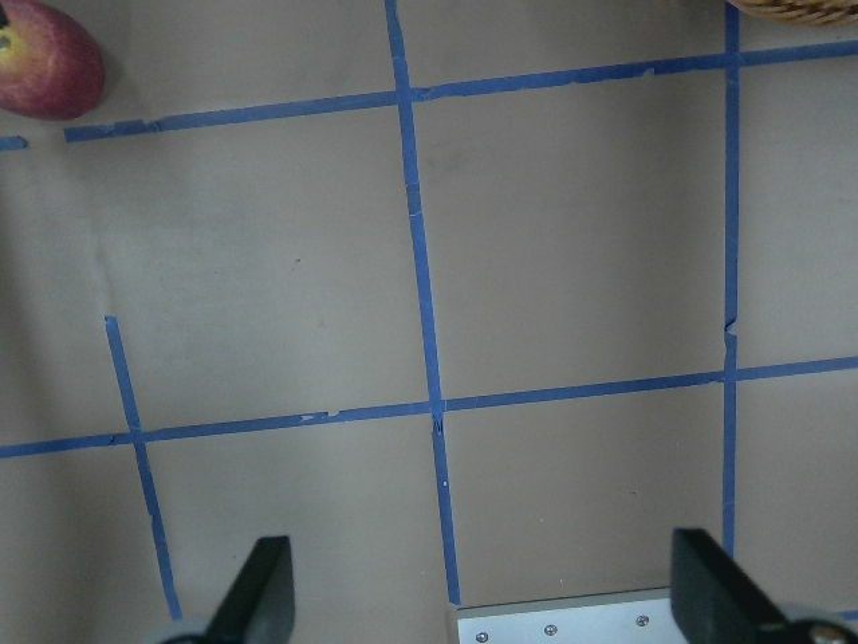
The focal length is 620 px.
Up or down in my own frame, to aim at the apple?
Camera frame says up.
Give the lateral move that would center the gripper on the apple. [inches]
10.0 in to the left or so.
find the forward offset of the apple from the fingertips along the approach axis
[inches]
Around 10.0 in to go.
